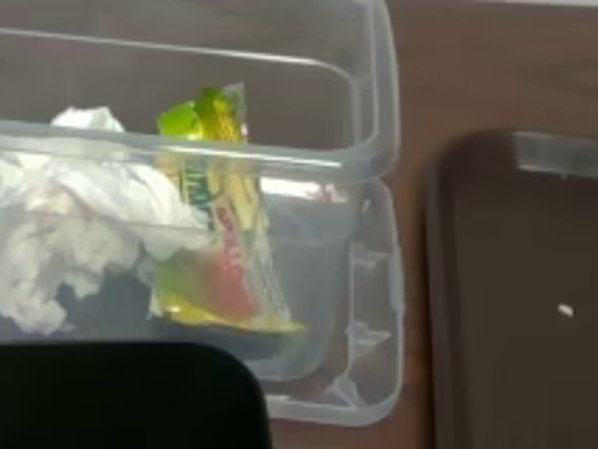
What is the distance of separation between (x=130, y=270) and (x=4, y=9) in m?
0.145

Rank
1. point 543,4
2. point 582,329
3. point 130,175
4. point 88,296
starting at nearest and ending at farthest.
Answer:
point 130,175, point 88,296, point 582,329, point 543,4

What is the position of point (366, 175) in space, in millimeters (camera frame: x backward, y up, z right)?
(-256, 14, 18)

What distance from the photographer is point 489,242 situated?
1.308 ft

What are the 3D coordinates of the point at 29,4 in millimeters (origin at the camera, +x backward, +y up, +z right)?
(-367, 92, -114)

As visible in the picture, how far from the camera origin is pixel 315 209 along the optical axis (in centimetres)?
26.5

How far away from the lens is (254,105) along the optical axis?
1.244ft

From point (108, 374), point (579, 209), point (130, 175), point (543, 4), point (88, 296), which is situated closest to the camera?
point (130, 175)

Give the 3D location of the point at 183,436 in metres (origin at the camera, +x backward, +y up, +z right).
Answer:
(-0.292, -0.066, -0.037)

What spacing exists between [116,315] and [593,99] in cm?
31.9

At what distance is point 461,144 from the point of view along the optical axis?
443 mm

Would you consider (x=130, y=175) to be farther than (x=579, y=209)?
No

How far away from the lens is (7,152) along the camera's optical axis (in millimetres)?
257

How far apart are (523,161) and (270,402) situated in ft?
0.659

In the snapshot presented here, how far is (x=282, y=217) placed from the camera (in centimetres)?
27.0

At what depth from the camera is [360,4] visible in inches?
13.88

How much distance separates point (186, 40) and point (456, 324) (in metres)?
0.153

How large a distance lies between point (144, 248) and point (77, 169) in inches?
1.55

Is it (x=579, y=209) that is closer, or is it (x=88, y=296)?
(x=88, y=296)

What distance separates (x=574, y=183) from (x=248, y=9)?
0.598 ft

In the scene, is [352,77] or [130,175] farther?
[352,77]

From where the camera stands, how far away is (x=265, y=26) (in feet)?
1.186

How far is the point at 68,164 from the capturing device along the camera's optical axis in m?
0.258
